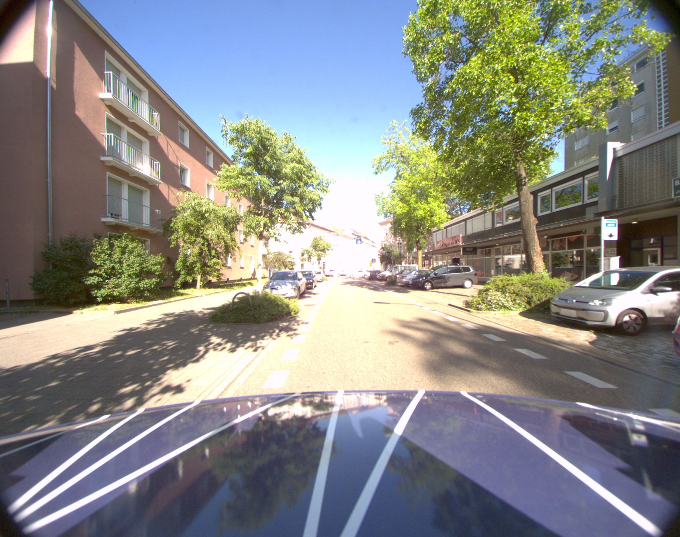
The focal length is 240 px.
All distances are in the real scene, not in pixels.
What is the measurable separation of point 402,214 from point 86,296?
774 inches

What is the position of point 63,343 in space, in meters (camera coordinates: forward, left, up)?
(5.44, 6.33, -1.65)

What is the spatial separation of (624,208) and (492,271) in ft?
34.2

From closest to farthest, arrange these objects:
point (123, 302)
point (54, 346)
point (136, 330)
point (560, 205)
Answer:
point (54, 346) → point (136, 330) → point (123, 302) → point (560, 205)

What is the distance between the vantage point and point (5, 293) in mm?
7857

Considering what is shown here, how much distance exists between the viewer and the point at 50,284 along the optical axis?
8.04m

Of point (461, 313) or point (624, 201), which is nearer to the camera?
point (461, 313)

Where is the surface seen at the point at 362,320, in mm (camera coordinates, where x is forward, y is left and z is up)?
(7704, -671, -1573)

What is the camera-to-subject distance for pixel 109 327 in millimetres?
6863

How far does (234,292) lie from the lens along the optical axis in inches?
623

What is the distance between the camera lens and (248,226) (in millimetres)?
7813

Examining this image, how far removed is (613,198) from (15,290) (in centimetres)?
2580

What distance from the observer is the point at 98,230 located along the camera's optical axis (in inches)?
419

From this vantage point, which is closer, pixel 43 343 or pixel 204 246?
pixel 43 343

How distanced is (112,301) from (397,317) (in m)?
10.6

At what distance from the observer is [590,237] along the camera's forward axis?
13222 mm

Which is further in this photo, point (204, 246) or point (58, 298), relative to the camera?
point (204, 246)

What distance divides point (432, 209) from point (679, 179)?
460 inches

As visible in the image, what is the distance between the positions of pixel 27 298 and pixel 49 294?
4.83 feet

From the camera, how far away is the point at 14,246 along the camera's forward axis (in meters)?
8.32

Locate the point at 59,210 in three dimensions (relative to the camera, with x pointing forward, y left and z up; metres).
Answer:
(9.17, 10.83, 2.33)

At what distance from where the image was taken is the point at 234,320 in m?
6.86

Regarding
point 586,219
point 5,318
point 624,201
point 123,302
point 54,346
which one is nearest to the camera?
point 54,346
